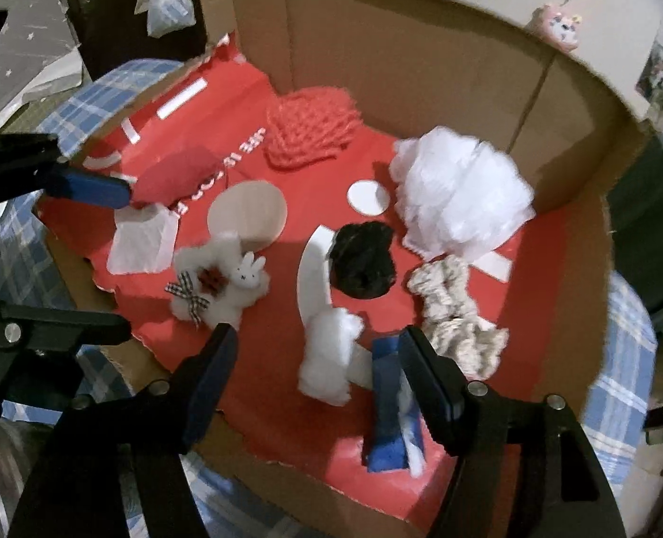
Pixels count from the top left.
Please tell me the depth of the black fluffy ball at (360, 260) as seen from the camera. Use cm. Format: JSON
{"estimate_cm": 15.6}
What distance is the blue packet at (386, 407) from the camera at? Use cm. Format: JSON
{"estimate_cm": 13.6}
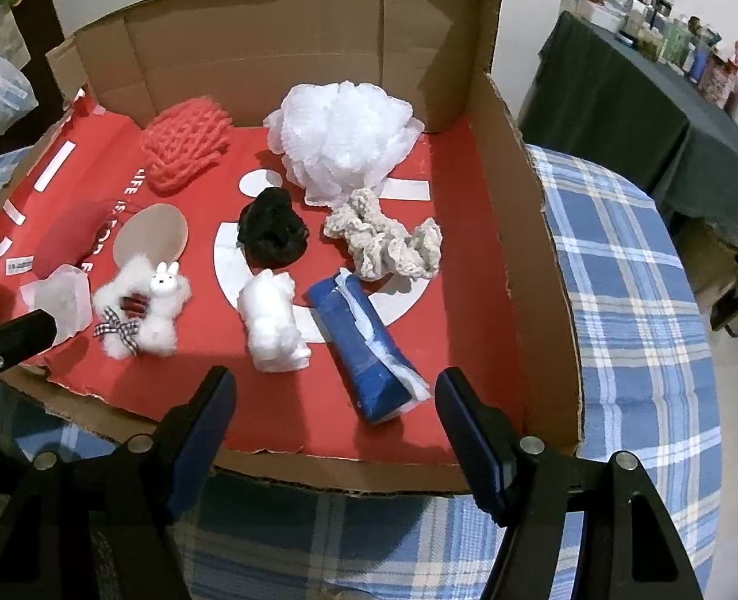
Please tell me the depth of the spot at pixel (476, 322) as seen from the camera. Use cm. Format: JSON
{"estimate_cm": 17.8}
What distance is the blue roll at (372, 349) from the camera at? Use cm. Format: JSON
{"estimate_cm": 15.9}
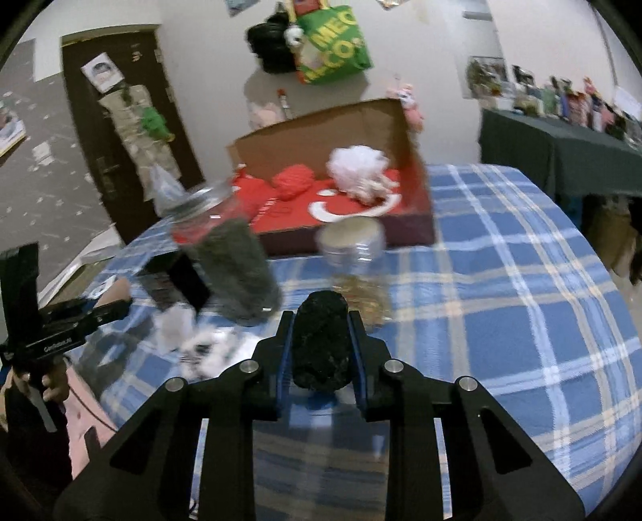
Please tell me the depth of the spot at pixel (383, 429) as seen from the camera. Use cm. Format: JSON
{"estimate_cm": 11.4}
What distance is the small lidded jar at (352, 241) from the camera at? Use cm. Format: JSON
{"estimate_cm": 14.3}
